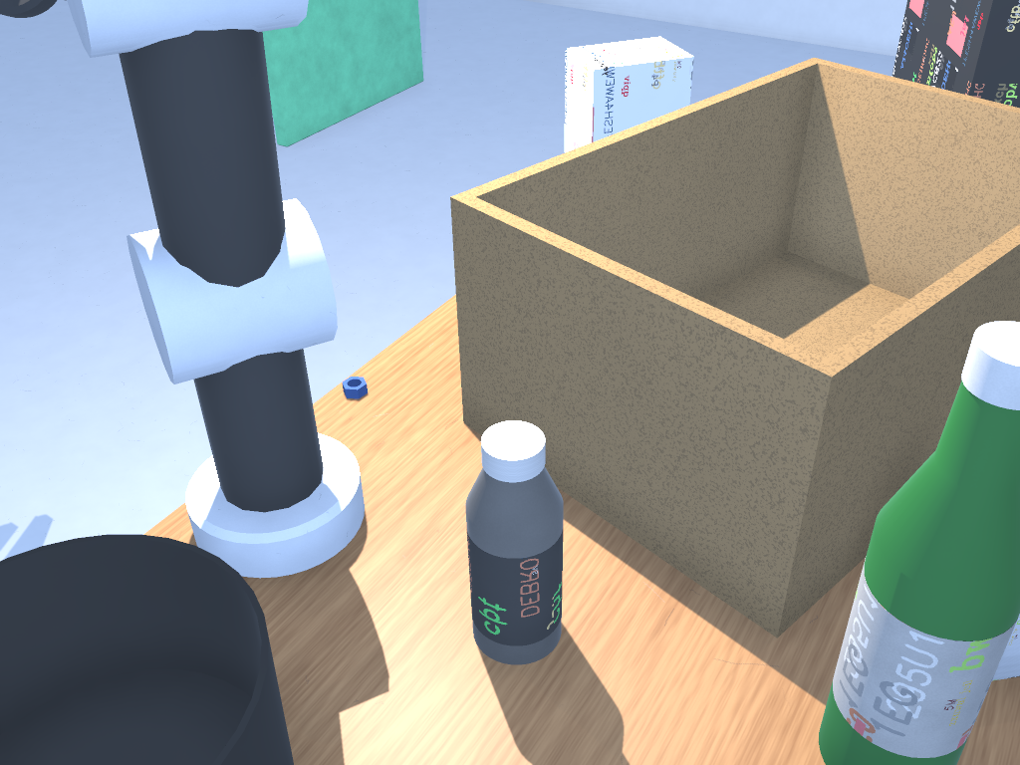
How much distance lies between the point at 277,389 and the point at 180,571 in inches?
4.22

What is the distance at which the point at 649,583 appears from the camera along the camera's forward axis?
0.554 m

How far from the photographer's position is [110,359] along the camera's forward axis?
78.76 inches

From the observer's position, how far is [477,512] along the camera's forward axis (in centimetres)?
46.3

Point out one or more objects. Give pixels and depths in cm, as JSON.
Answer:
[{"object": "bottle", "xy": [937, 582], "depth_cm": 36.3}]

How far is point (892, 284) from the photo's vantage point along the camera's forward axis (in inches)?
31.70

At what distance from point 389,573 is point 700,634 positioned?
0.585ft

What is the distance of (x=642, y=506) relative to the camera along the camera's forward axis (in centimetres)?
56.3

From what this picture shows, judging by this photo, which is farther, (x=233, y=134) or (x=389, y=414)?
(x=389, y=414)

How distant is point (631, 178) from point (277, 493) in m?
0.321

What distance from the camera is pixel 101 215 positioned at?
2561 millimetres

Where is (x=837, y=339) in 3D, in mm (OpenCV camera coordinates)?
(252, -33, 752)

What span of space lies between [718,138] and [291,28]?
7.759 feet

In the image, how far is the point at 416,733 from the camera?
1.565 feet

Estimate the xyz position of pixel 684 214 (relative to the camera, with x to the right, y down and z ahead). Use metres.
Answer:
(0.132, -0.127, 0.738)

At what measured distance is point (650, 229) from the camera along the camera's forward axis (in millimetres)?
716

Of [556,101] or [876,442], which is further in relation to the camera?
[556,101]
